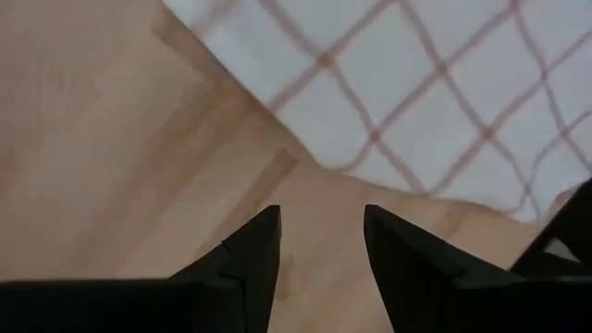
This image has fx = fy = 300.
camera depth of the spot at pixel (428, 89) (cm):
20.7
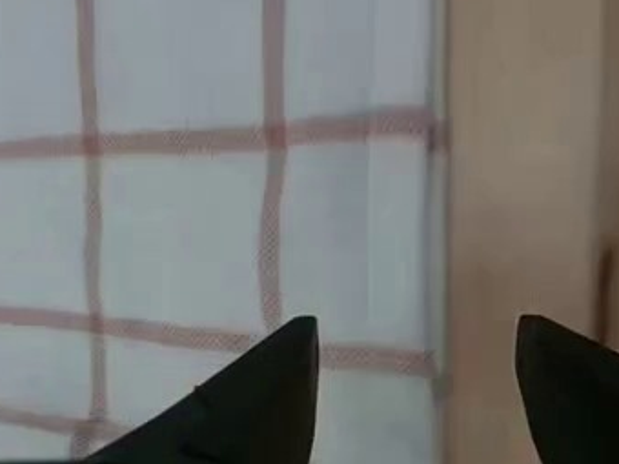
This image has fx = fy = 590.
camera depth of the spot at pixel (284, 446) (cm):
7.9
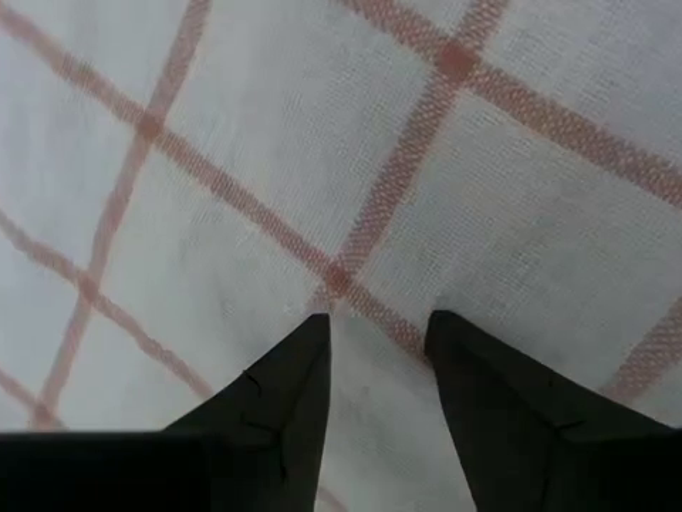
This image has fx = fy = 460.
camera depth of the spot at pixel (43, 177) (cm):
14.1
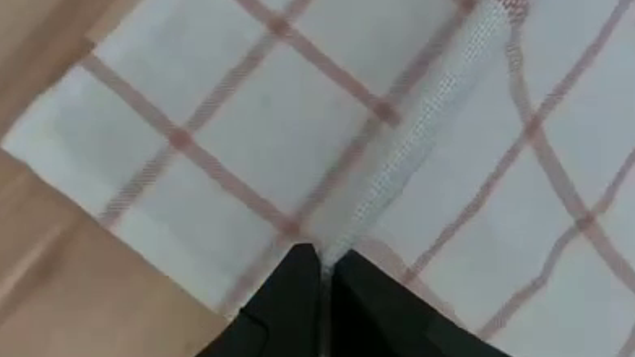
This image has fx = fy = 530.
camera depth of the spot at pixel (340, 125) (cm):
20.5
